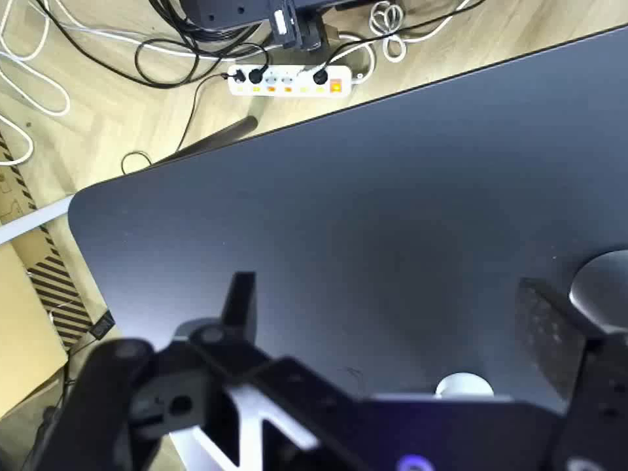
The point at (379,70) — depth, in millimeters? Approx. 1214 millimeters.
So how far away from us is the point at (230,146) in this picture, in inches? Approx. 22 inches.
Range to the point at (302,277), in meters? Approx. 0.60 meters.
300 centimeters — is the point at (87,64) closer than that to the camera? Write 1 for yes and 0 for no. 1
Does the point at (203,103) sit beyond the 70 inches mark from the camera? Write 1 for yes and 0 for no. 0
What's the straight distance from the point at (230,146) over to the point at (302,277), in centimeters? Approx. 18 centimeters.
